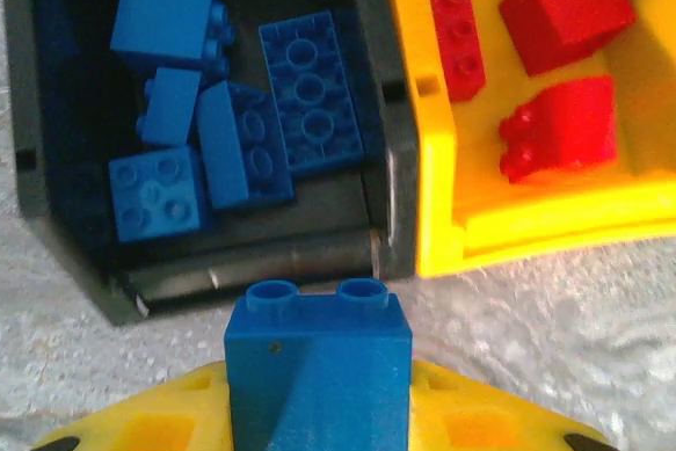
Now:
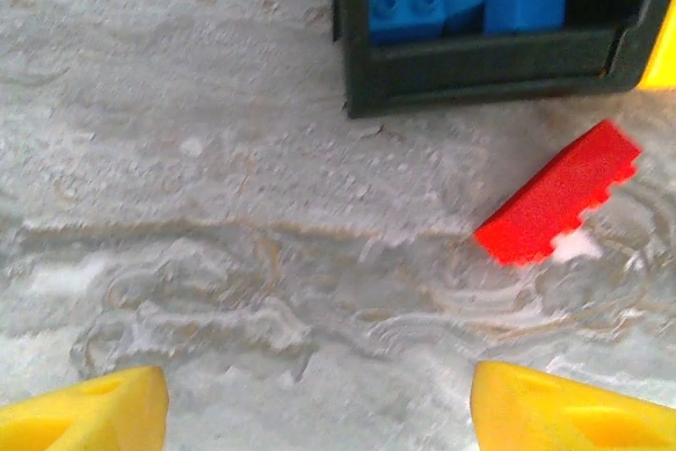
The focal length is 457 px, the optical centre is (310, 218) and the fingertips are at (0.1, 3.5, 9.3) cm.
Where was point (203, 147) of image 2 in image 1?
[1, 334]
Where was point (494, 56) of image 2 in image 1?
[248, 265]
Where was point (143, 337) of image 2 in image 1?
out of view
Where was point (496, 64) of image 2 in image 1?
[254, 270]
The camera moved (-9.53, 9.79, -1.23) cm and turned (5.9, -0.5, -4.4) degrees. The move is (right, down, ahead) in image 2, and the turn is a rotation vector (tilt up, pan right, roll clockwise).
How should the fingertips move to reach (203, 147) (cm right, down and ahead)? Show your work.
Same point in image 1: (1, 334)
Lens distortion: small
With the camera's turn undone = (1, 334) rotated by (-5.9, 0.5, 4.4) degrees = (-12, 360)
Shift in x = -12 - 203 = -215 px
Pixels from centre = -12 - 310 = -322 px
Depth = (focal length * move right - pixels from centre * move ahead) / shift = (457 * (-9.53) - (-322) * (-1.23)) / (-215) = (-4355.21 - 396.06) / (-215) = -4751.27 / (-215) = 22.1 cm
Right of the camera = (x - centre x) * depth / focal length = (203 - 310) * 22.1 / 457 = -5.2 cm
Down from the camera = (y - centre y) * depth / focal length = (147 - 218) * 22.1 / 457 = -3.4 cm
Offset = (right, down, depth) - fingertips = (-5.2, -3.4, 22.1) - (0.1, 3.5, 9.3) = (-5.3, -6.9, 12.8) cm
Would the fingertips close on that exact spot? no
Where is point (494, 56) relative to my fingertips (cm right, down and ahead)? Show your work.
Same point in image 1: (248, 265)
Lens distortion: small
With the camera's turn undone = (248, 265) rotated by (-5.9, 0.5, 4.4) degrees = (246, 308)
Shift in y = 308 - 56 = 252 px
Pixels from centre = 308 - 218 = 90 px
Depth = (focal length * move down - pixels from centre * move ahead) / shift = (457 * 9.79 - 90 * (-1.23)) / 252 = (4474.03 - (-110.7)) / 252 = 4584.73 / 252 = 18.2 cm
Right of the camera = (x - centre x) * depth / focal length = (494 - 310) * 18.2 / 457 = 7.3 cm
Down from the camera = (y - centre y) * depth / focal length = (56 - 218) * 18.2 / 457 = -6.5 cm
Offset = (right, down, depth) - fingertips = (7.3, -6.5, 18.2) - (0.1, 3.5, 9.3) = (7.2, -10.0, 8.9) cm
Would the fingertips close on that exact spot? no
